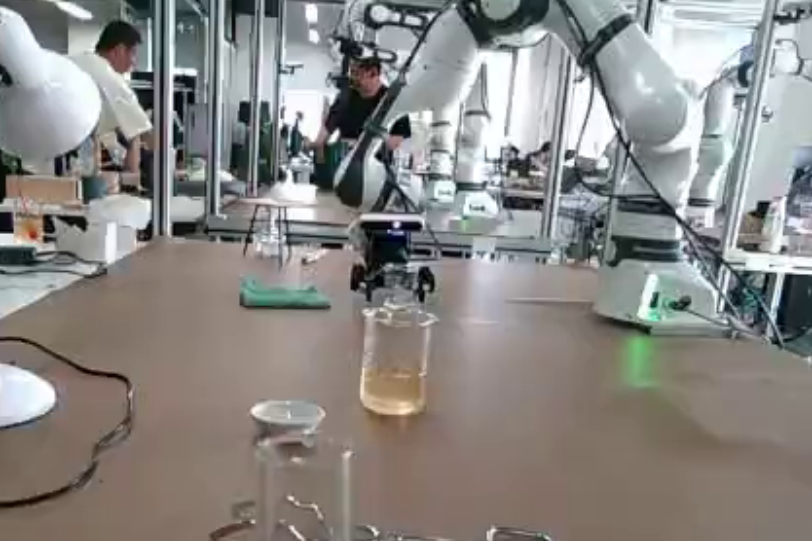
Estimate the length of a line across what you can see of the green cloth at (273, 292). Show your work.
Real size ≈ 14.5 cm
Endpoints: (240, 291), (325, 296)
Size in pixels = √((325 − 240)² + (296 − 291)²) = 85 px
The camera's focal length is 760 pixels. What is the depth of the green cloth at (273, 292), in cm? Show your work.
Distance = focal length × real size / size in pixels = 760 × 14.5 / 85 = 129.6 cm
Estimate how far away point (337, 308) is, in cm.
126.5
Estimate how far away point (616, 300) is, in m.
1.30
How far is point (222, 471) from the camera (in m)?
0.61
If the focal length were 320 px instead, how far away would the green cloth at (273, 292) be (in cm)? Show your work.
Distance = focal length × real size / size in pixels = 320 × 14.5 / 85 = 54.6 cm
